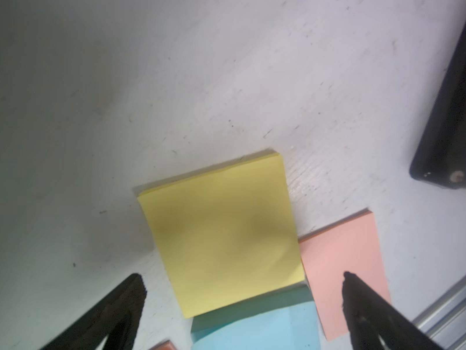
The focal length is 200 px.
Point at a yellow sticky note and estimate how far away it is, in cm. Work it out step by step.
Location: (220, 216)
Opposite edges: (161, 256), (292, 215)
Size in the image = √((292 − 161)² + (256 − 215)²) = 137 px
Real size ≈ 7.9 cm
Distance from the camera = focal length × real size ÷ size in the image = 200 × 7.9 ÷ 137 = 11.5 cm
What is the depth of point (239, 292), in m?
0.12
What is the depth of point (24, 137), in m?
0.10
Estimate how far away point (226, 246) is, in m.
0.12
